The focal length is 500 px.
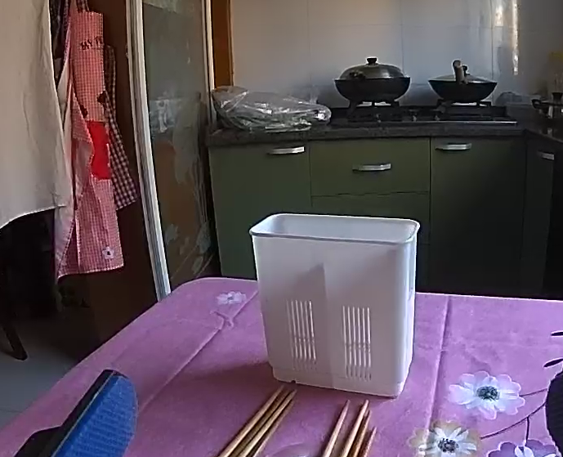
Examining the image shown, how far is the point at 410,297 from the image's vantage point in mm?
431

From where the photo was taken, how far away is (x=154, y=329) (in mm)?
619

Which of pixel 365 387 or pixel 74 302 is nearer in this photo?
pixel 365 387

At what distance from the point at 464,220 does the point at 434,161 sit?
0.275 meters

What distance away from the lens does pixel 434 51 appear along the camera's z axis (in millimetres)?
2244

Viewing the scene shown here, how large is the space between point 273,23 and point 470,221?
4.311 ft

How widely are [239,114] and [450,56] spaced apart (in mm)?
1077

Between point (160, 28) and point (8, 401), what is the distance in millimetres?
1445

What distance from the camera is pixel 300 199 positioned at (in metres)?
2.002

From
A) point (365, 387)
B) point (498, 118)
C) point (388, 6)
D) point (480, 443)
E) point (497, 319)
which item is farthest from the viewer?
point (388, 6)

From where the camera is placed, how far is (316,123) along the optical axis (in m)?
2.044

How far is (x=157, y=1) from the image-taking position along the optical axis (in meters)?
1.510

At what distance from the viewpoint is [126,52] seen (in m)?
1.376

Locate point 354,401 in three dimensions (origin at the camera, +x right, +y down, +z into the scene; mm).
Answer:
(66, 162, 448)

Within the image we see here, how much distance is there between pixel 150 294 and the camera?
1.544 m

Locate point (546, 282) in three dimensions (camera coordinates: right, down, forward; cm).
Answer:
(96.7, 19.7, 166.2)

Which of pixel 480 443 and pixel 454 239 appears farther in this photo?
pixel 454 239

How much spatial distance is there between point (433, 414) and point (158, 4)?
5.030ft

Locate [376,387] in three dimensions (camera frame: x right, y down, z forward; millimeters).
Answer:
(87, 149, 448)

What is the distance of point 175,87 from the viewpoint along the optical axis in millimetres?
1693

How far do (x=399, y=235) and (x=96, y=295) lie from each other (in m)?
1.392

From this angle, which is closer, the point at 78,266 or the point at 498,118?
the point at 78,266

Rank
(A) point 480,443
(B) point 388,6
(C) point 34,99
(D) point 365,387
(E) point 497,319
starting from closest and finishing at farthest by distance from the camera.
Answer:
(A) point 480,443 → (D) point 365,387 → (E) point 497,319 → (C) point 34,99 → (B) point 388,6
